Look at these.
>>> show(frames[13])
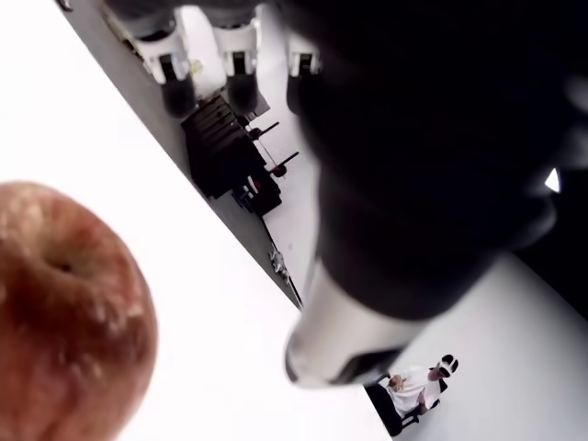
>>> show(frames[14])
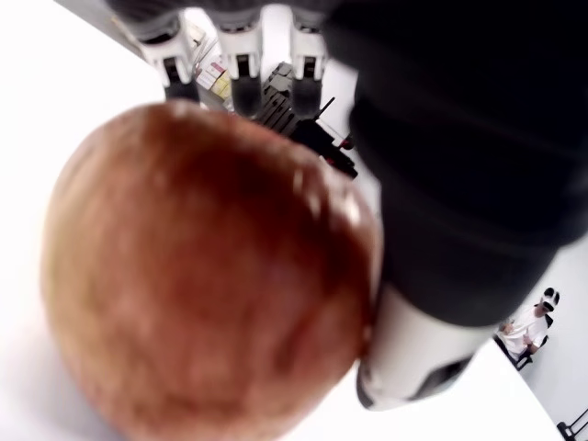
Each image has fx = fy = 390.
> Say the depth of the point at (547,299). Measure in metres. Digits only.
2.903
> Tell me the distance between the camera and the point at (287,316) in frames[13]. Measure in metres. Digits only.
0.559
